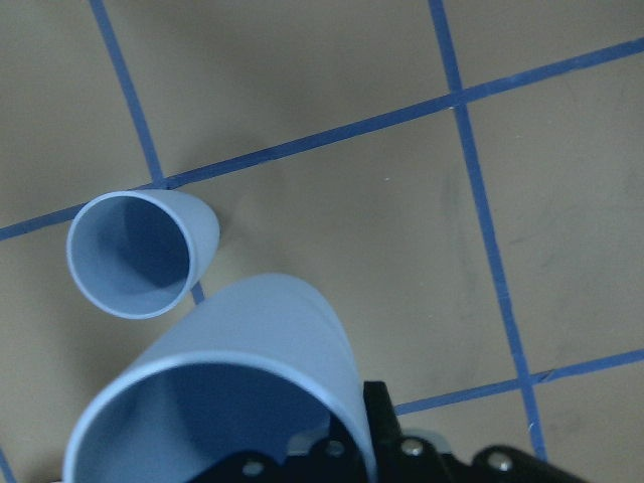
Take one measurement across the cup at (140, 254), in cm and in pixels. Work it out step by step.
Real span ~ 9.2 cm
Opposite edges: (66, 254), (213, 254)
Span in pixels = 213 - 66 = 147 px
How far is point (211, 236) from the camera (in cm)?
34.1
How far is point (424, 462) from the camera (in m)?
0.108
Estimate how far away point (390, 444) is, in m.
0.117
